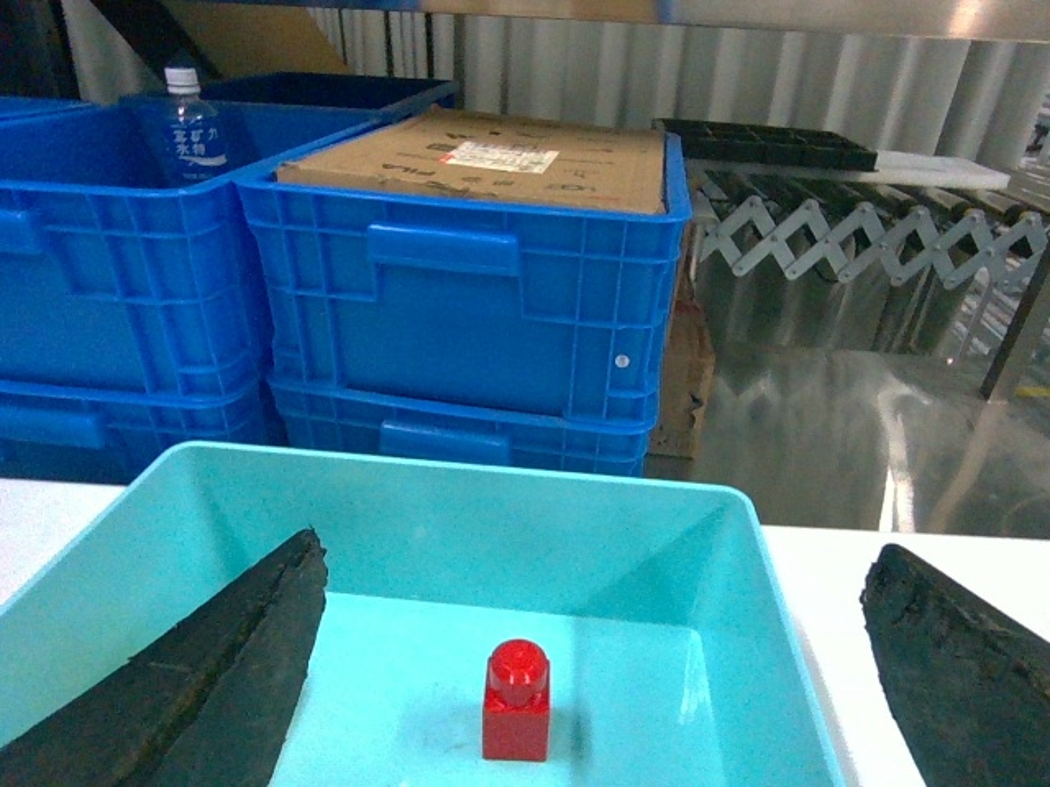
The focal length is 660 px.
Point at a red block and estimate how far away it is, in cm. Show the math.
Location: (515, 704)
Edges: (484, 700), (550, 700)
Size in the image = 550 - 484 = 66 px
Actual size ≈ 3.0 cm
Depth = focal length · actual size / size in the image = 660 · 3.0 / 66 = 30.0 cm
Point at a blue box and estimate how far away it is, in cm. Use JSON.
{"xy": [197, 492], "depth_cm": 36.7}
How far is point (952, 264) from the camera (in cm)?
130.7
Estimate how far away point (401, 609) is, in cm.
39.2
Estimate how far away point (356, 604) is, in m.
0.394
